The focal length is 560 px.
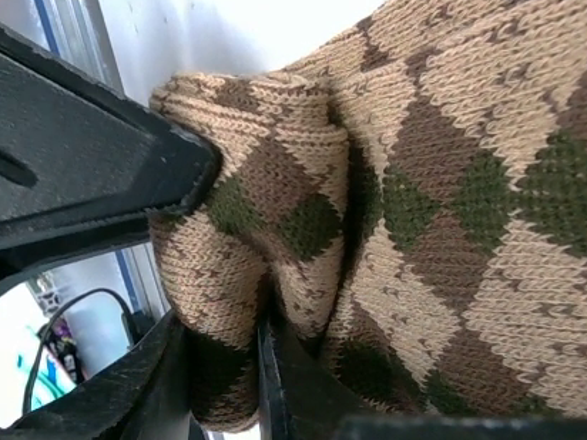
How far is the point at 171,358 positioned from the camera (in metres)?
0.107

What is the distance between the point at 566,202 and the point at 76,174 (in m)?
0.085

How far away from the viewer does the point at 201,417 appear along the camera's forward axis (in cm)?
13.5

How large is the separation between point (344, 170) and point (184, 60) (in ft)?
0.296

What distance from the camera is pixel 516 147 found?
0.250 feet

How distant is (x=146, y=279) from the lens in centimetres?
29.8

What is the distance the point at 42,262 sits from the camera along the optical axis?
0.533ft

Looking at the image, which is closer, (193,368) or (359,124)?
(359,124)

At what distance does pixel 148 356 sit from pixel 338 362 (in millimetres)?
44

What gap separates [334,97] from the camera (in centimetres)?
10.9

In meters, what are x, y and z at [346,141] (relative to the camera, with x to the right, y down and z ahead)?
(0.010, -0.014, 0.104)

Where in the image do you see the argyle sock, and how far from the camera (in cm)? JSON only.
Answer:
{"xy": [465, 222], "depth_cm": 8.6}

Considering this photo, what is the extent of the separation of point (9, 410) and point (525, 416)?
2.717ft

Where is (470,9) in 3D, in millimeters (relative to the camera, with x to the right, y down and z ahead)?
(25, -30, 82)

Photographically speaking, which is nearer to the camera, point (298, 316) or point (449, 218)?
point (449, 218)

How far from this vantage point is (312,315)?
0.395 ft

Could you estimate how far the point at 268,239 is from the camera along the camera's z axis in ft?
0.356

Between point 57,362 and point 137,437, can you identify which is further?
point 57,362
